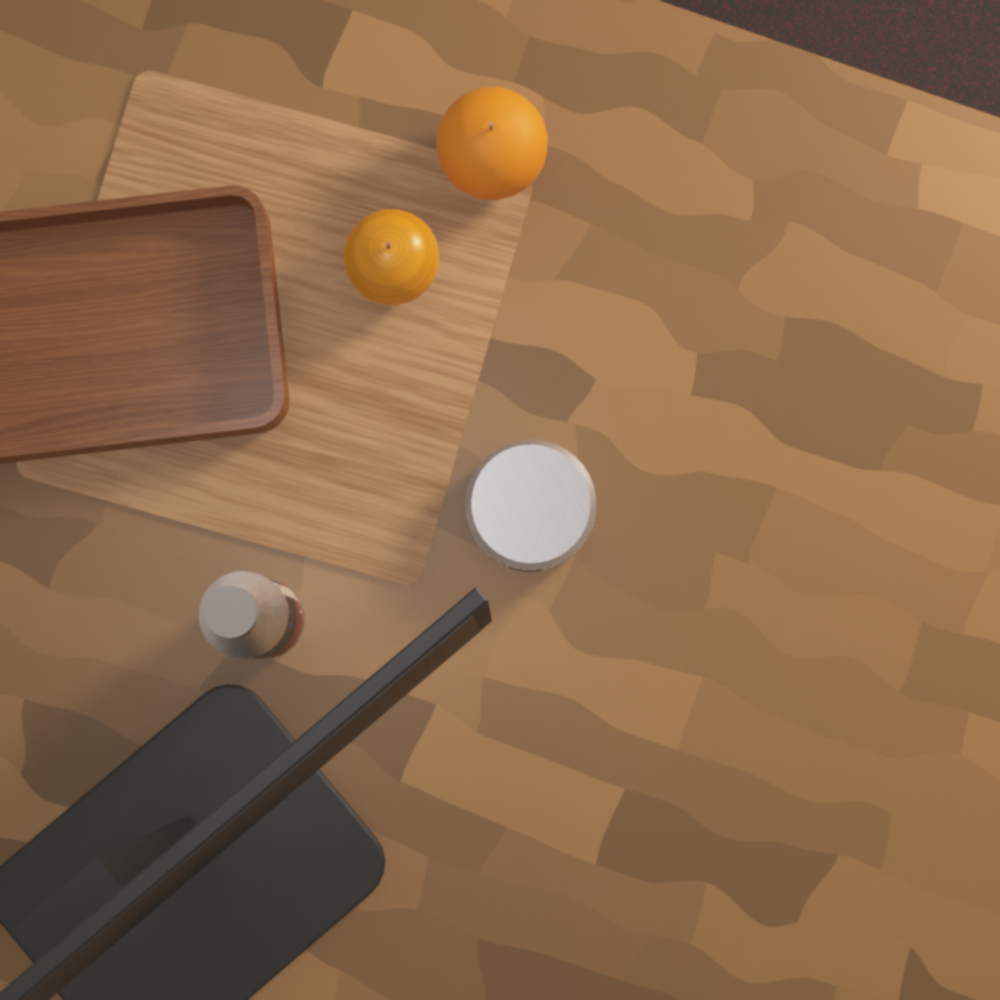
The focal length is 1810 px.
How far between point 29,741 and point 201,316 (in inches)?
11.93

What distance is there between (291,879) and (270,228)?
1.415 feet

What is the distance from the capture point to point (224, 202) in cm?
121.2

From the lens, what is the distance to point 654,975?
1179 millimetres

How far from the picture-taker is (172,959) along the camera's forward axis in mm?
1170

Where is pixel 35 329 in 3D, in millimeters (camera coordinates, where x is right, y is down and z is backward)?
(-311, -114, -1214)

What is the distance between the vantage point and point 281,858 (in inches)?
46.30

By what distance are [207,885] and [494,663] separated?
0.235 metres

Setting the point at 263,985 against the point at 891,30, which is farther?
the point at 891,30

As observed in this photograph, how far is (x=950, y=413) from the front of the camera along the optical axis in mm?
1213

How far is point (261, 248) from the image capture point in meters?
1.192

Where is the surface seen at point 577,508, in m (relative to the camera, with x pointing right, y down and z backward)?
(0.050, 0.005, -1.172)

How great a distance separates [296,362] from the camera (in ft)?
3.984

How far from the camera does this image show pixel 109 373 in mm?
1211

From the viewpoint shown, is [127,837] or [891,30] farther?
[891,30]

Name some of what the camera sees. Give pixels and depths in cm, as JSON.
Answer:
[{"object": "can", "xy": [530, 505], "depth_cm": 117.2}]

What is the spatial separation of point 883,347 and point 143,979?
640 millimetres
